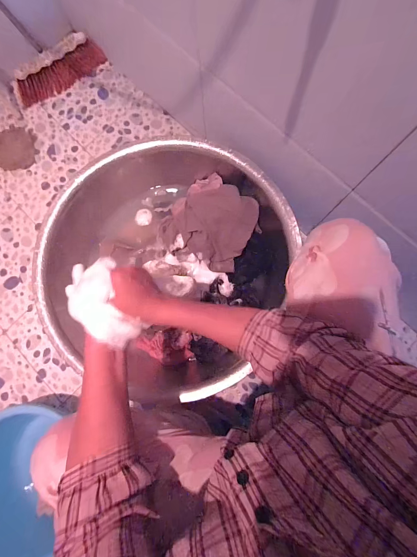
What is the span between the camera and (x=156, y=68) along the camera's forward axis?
38.48 inches

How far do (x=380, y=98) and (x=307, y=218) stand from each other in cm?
32.8

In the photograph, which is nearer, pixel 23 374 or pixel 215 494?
pixel 215 494

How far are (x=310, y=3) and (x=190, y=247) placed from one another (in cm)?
52.0

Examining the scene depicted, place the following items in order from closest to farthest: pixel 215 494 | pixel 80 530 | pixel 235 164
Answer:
pixel 80 530 < pixel 215 494 < pixel 235 164

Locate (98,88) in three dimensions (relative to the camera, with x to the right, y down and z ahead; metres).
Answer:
(-0.411, -0.709, 0.960)

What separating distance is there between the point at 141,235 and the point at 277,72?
0.526m

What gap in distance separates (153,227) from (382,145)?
59.8 centimetres

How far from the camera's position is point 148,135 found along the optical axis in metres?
0.914

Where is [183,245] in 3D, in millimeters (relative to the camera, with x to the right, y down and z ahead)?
(-74, -97, 753)

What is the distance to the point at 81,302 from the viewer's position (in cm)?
38.2

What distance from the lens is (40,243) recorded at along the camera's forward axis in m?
0.660

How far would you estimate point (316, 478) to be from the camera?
21.6 cm

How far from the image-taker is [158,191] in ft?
2.598

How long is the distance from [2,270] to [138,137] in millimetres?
662

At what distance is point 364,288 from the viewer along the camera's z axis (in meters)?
0.344

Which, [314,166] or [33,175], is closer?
[314,166]

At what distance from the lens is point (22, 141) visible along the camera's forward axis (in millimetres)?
938

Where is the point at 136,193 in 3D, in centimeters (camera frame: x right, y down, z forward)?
(-21.7, -25.6, 77.4)

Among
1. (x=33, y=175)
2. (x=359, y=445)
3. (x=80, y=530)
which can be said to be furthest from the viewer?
(x=33, y=175)

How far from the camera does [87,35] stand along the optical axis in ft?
3.037

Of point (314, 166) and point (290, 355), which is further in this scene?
point (314, 166)

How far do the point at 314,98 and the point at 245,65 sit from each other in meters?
0.174
